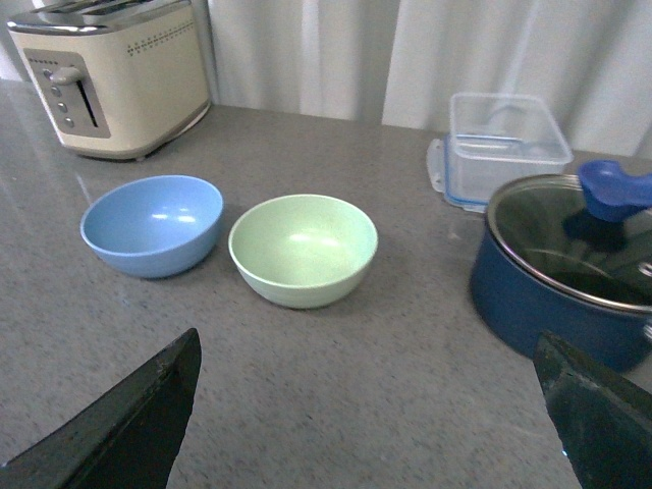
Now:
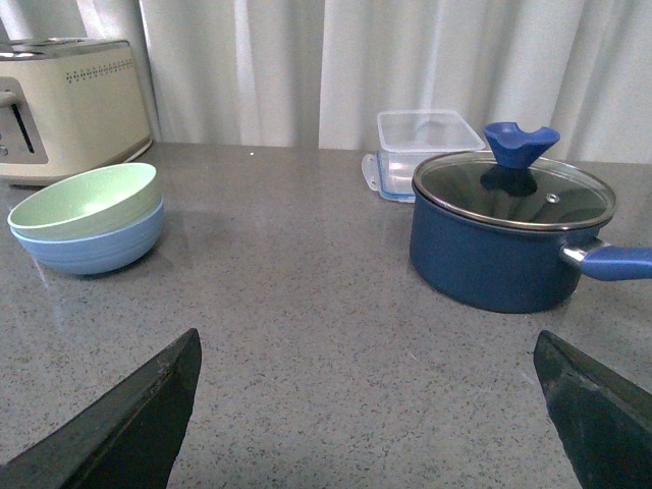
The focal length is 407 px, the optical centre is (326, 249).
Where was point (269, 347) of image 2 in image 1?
[317, 385]
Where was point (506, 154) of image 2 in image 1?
[600, 207]
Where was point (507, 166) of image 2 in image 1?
[599, 217]
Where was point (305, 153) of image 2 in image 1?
[366, 130]
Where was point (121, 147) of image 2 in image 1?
[180, 116]
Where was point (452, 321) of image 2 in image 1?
[507, 375]
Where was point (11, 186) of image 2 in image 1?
[78, 156]
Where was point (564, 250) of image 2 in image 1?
[645, 328]
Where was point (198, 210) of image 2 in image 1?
[253, 200]
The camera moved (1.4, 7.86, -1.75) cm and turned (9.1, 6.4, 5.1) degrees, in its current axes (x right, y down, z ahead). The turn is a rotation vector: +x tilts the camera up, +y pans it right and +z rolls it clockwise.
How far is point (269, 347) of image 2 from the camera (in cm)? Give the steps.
Same point in image 1: (317, 385)
Lens distortion: small
With the camera's turn undone = (317, 385) rotated by (-9.1, -6.4, -5.1) degrees = (285, 465)
Disparity in y = 465 − 347 = 118 px
Pixels from centre = 465 − 249 = 216 px
Depth = (focal length × move down − pixels from centre × move ahead) ÷ disparity = (407 × 7.86 − 216 × (-1.75)) ÷ 118 = (3199.02 − (-378)) ÷ 118 = 3577.02 ÷ 118 = 30.3 cm
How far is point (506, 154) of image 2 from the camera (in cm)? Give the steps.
Same point in image 1: (600, 207)
Lens distortion: small
With the camera's turn undone = (600, 207) rotated by (-9.1, -6.4, -5.1) degrees = (535, 252)
Disparity in y = 252 − 154 = 98 px
Pixels from centre = 252 − 249 = 3 px
Depth = (focal length × move down − pixels from centre × move ahead) ÷ disparity = (407 × 7.86 − 3 × (-1.75)) ÷ 98 = (3199.02 − (-5.25)) ÷ 98 = 3204.27 ÷ 98 = 32.7 cm
